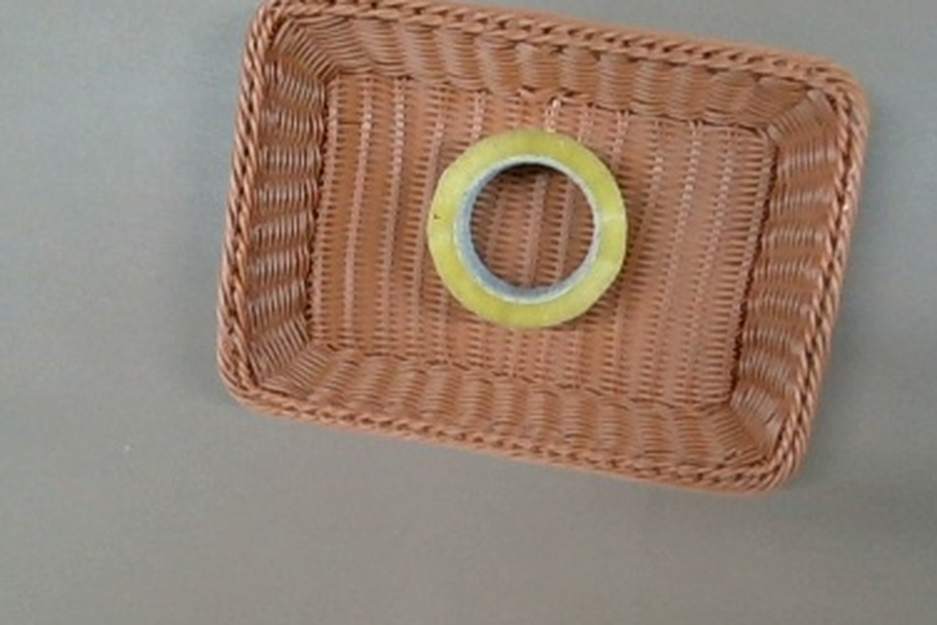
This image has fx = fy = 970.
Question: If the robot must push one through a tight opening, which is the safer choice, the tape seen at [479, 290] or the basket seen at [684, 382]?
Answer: the tape

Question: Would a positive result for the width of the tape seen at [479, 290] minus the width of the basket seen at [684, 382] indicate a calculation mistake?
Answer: yes

